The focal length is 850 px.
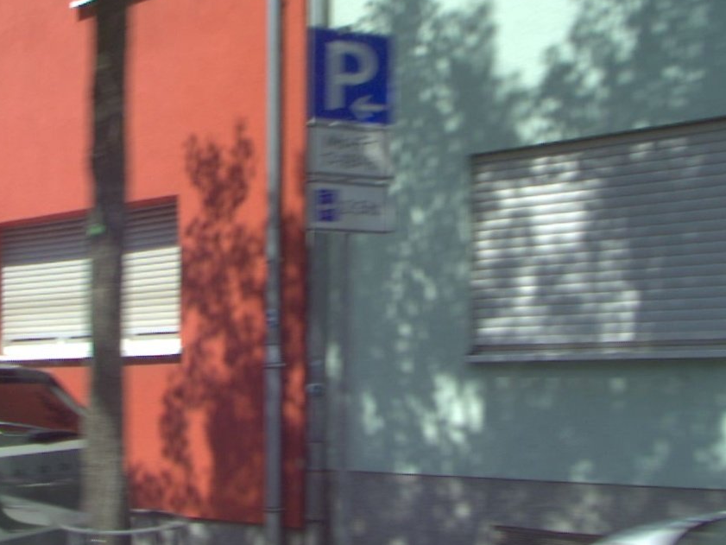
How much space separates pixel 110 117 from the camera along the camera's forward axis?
303 centimetres

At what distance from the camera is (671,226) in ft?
17.0

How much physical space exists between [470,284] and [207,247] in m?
2.08

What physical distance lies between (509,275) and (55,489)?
312 centimetres

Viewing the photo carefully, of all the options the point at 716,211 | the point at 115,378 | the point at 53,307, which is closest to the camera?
the point at 115,378

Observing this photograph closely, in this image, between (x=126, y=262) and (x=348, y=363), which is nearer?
(x=126, y=262)

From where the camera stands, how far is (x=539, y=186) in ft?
18.2

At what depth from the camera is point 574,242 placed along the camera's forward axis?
5.41 metres

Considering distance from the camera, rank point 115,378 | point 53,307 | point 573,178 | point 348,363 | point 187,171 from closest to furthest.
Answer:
point 115,378 < point 573,178 < point 348,363 < point 187,171 < point 53,307

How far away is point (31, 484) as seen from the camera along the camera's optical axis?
11.7ft

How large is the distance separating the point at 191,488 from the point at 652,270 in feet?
11.7

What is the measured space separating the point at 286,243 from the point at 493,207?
1.48 m

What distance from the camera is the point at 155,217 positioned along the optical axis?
275 inches

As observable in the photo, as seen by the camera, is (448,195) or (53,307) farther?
(53,307)

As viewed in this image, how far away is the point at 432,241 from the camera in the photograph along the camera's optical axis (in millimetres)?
5764

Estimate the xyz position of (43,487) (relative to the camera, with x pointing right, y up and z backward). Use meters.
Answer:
(-1.44, -0.93, -3.63)

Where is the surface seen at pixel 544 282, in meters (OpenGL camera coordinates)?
(1.12, -0.07, -5.48)

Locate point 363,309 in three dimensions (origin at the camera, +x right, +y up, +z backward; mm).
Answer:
(-7, -247, -5830)

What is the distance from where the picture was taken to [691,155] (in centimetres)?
520

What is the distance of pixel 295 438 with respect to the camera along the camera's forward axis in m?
5.96

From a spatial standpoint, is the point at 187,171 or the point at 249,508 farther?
the point at 187,171

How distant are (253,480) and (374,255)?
1.79m

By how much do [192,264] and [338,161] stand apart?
2.90 metres
